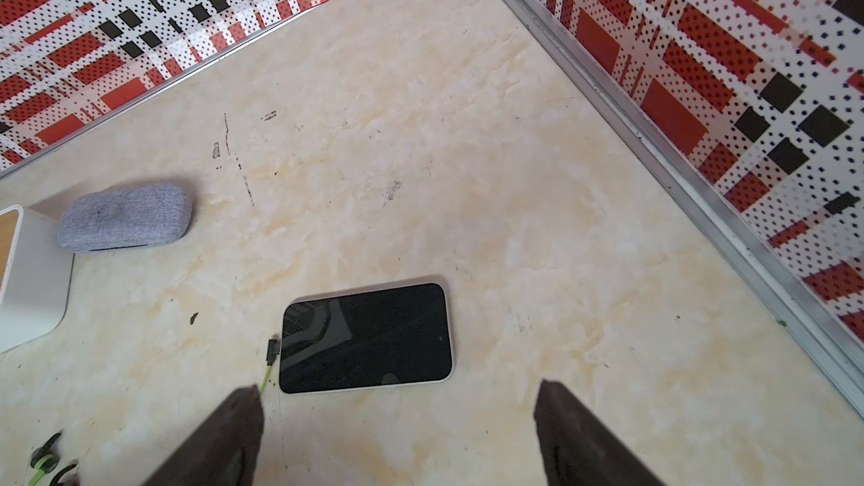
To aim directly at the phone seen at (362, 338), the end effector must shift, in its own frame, down.
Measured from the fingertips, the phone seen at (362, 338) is 0.22 m away.
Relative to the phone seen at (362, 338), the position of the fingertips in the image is lower.
